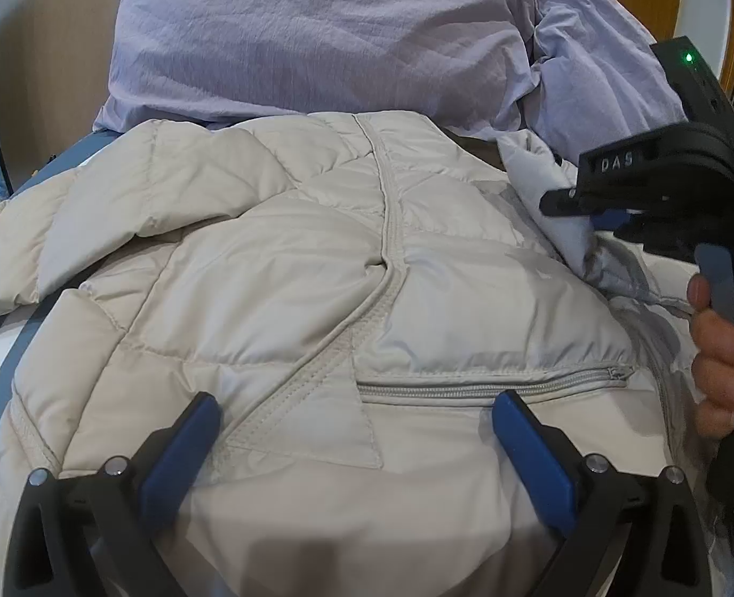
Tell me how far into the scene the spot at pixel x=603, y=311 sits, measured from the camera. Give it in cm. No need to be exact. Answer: 14 cm.
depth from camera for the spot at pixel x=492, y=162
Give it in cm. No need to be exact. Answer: 32 cm.
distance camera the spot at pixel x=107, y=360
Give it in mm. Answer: 94 mm.
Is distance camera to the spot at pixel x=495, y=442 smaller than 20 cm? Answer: Yes.
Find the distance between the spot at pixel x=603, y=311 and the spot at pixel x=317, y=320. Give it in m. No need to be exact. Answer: 0.14 m.
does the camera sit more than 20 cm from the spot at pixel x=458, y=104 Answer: Yes.
